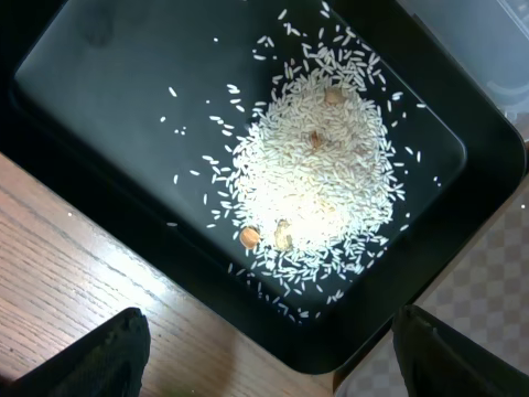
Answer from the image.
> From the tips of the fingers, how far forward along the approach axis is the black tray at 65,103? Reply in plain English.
0.147 m from the fingertips.
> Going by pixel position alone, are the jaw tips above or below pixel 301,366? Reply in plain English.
The jaw tips appear above pixel 301,366 in the image.
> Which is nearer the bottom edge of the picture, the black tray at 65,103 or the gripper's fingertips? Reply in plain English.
The gripper's fingertips are nearer the bottom of the picture than the black tray at 65,103.
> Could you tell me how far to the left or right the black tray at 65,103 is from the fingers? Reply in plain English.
0.122 m to the left, more or less.
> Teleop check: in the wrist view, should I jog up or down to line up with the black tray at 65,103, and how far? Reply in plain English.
Estimate: 0.030 m up.
